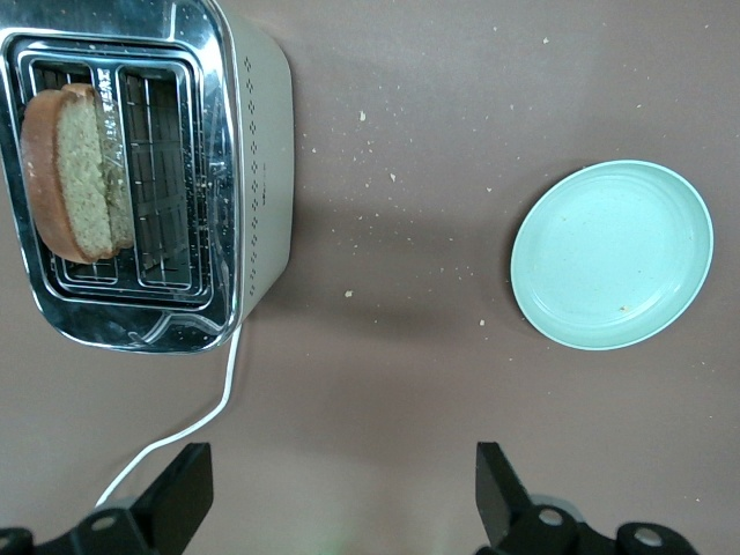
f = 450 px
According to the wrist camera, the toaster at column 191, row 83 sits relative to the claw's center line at 17.0 centimetres up.
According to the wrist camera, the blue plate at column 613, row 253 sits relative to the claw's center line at 6.5 centimetres up.
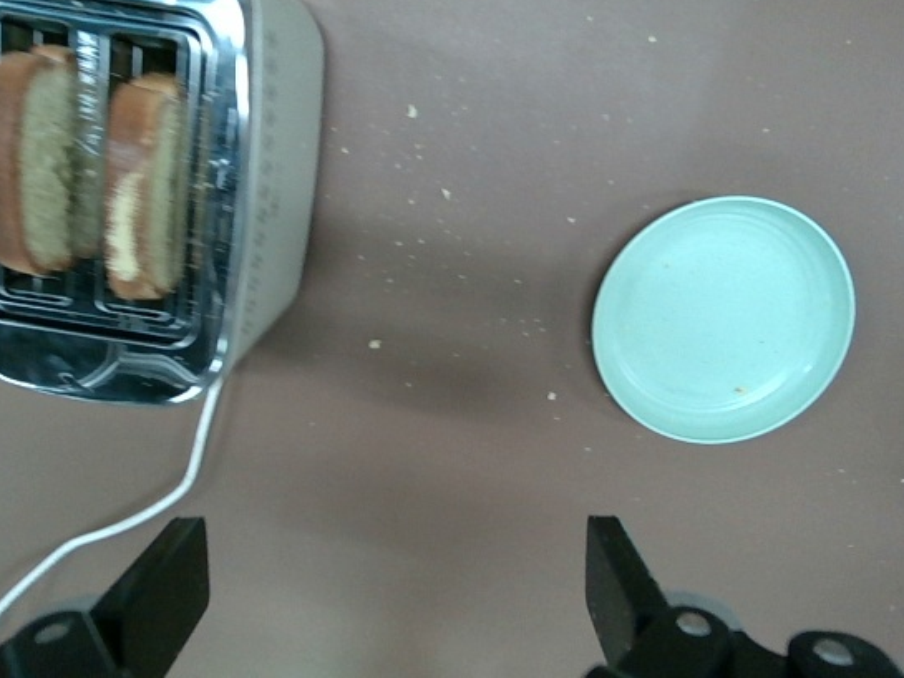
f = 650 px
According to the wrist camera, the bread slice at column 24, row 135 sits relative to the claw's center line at 11.7 centimetres up.
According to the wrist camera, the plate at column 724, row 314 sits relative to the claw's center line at 1.1 centimetres up.
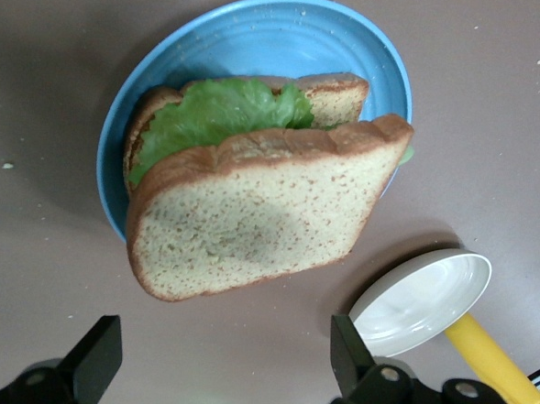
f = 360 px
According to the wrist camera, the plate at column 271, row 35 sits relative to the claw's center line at 14.1 centimetres up.
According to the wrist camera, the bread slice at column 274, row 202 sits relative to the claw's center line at 5.5 centimetres up.
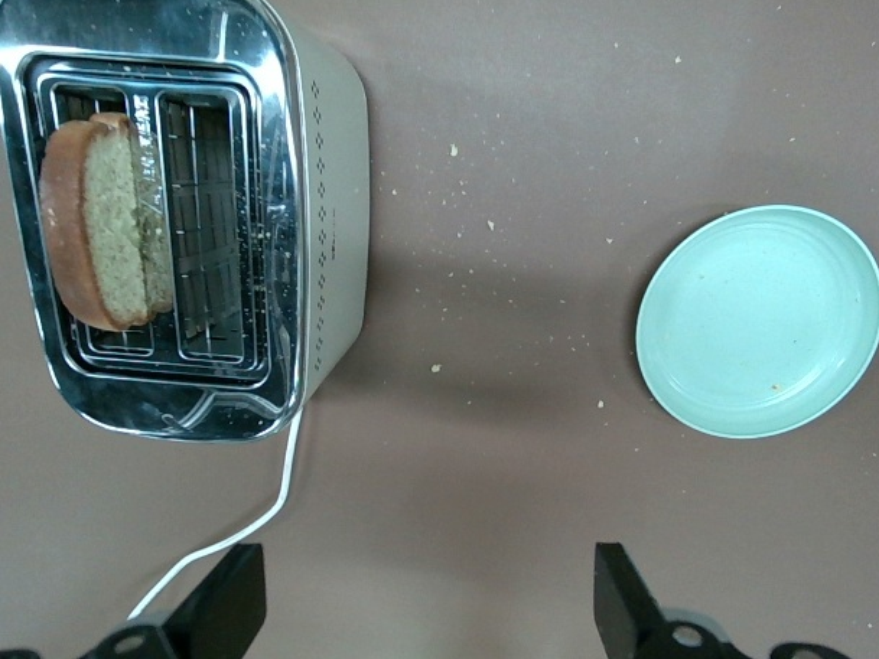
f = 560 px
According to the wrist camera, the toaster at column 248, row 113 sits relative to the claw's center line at 16.4 centimetres up.
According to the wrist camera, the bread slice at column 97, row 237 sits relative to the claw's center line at 10.3 centimetres up.
